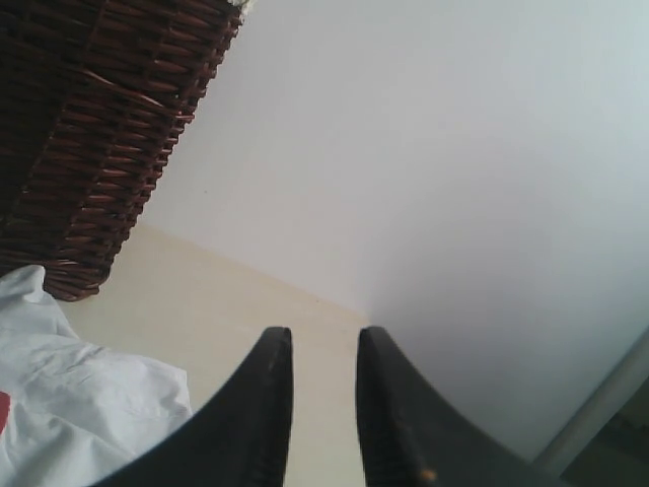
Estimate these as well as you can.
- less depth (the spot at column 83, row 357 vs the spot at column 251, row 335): the spot at column 83, row 357
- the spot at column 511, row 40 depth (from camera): 65.9 centimetres
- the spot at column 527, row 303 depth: 84.1 centimetres
